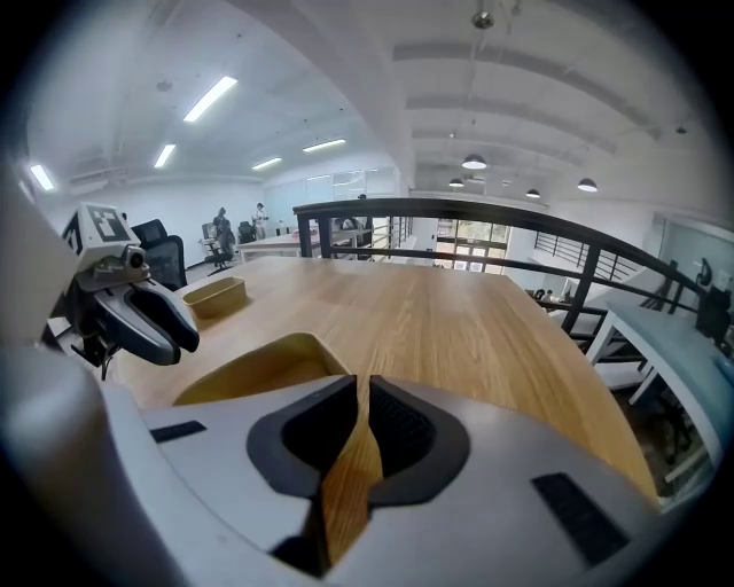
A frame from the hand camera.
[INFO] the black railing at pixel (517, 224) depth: 0.56 meters
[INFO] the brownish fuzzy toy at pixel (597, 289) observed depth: no brownish fuzzy toy in view
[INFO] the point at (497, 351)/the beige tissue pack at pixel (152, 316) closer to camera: no beige tissue pack visible
